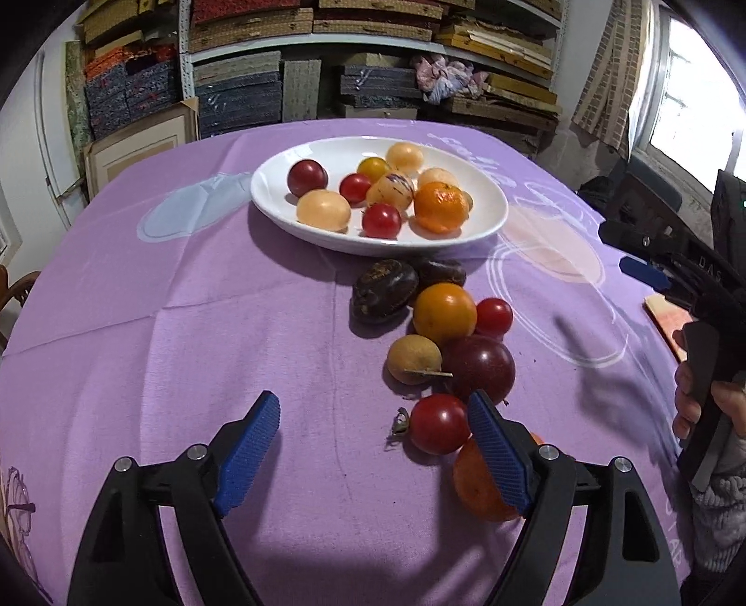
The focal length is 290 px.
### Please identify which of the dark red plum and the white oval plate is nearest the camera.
Should be the dark red plum.

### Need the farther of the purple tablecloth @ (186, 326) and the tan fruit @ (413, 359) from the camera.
I'd go with the purple tablecloth.

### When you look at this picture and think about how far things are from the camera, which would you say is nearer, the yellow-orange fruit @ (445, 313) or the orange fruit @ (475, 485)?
Should be the orange fruit.

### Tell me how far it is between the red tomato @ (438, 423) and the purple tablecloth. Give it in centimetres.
That's roughly 17.2 centimeters.

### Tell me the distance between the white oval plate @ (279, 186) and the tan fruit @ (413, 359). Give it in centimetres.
I get 23.3 centimeters.

